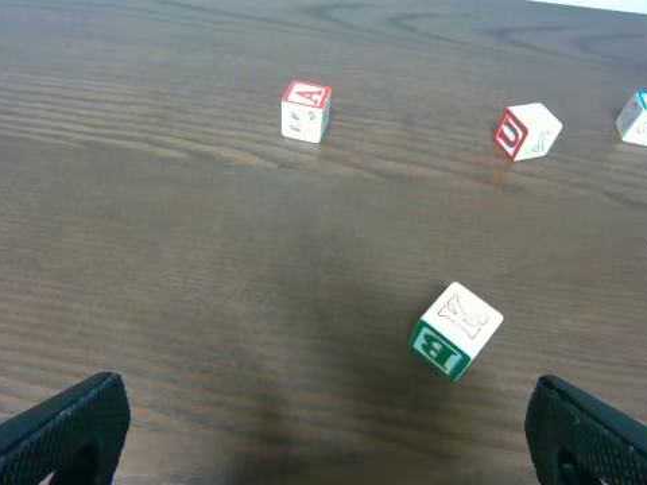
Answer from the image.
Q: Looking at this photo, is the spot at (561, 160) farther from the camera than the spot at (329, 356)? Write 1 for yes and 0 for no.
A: 1
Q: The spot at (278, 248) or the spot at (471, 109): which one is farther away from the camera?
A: the spot at (471, 109)
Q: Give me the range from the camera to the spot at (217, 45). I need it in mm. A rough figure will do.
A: approximately 405 mm
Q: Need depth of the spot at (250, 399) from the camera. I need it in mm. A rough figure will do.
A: approximately 206 mm
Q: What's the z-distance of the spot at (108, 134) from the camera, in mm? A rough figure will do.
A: approximately 316 mm
